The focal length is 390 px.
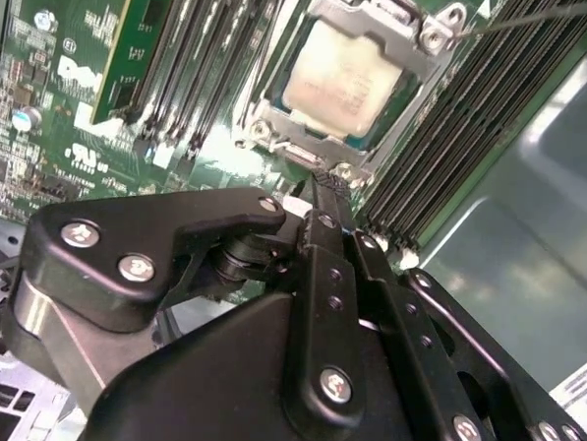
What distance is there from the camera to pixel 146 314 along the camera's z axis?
0.223 feet

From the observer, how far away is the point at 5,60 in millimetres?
165

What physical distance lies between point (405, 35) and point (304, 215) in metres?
0.085

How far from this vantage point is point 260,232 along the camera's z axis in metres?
0.109

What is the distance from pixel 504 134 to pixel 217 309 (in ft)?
0.647

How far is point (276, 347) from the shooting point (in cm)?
7.3

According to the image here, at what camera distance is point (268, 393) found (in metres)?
0.064

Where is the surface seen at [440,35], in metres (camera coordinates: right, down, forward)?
(0.062, -0.077, 0.162)

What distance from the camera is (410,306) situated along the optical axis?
0.314ft

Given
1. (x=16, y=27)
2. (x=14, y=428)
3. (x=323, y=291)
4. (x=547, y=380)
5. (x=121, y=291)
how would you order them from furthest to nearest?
1. (x=14, y=428)
2. (x=16, y=27)
3. (x=547, y=380)
4. (x=323, y=291)
5. (x=121, y=291)

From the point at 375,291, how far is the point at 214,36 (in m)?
0.125

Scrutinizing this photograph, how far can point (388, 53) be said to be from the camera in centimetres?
15.9

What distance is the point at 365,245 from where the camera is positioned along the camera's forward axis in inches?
5.06

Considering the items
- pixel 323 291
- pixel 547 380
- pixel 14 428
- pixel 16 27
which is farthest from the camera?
pixel 14 428

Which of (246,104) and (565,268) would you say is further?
(246,104)

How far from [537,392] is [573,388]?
0.051 m

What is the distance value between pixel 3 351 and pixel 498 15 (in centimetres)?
29.9

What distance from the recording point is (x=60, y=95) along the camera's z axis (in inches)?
6.85

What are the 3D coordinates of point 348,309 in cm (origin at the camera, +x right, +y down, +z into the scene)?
(1.2, 1.9, 8.3)

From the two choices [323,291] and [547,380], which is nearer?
[323,291]

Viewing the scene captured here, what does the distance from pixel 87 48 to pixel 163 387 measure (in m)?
0.161

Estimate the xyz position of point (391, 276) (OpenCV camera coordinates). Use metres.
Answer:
(0.028, 0.016, 0.113)
